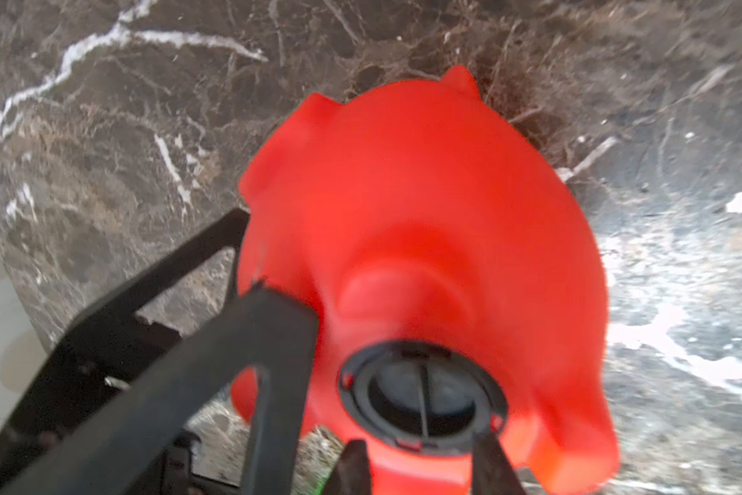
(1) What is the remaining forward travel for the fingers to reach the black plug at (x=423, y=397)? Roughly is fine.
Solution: 0.01 metres
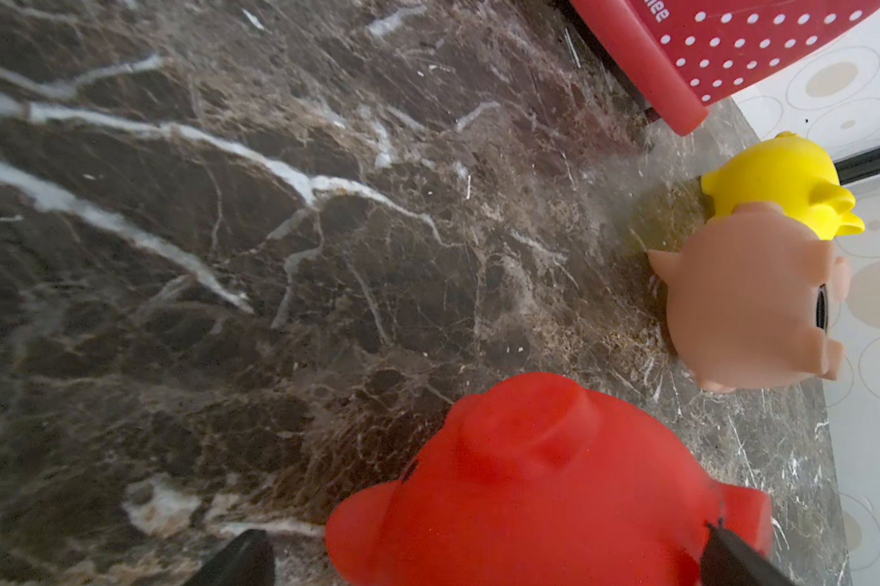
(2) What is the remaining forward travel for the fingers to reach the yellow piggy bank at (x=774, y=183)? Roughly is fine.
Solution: 0.33 metres
